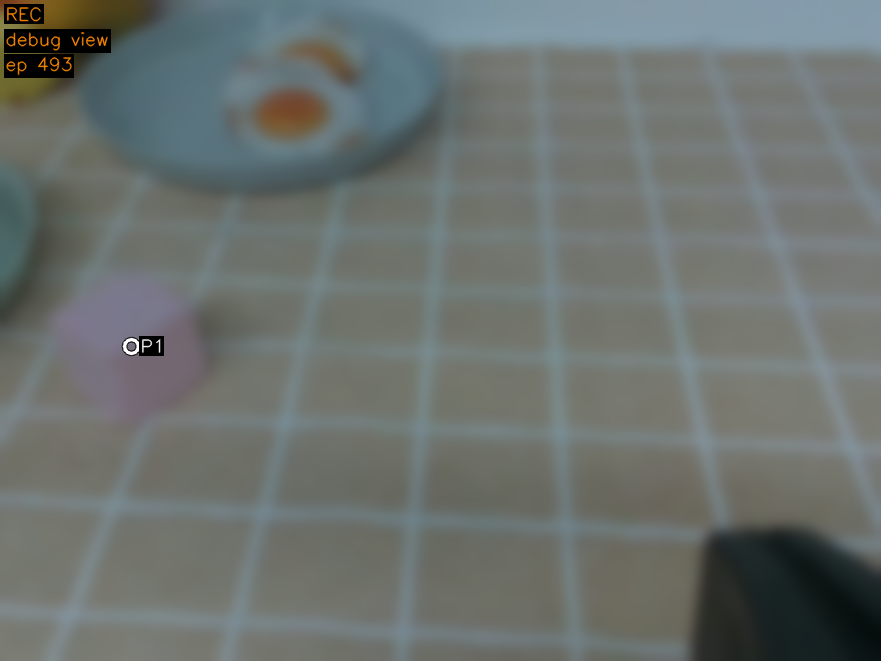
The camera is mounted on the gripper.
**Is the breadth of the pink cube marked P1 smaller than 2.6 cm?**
No

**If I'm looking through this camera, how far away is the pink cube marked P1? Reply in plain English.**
Looks like 30.1 cm.

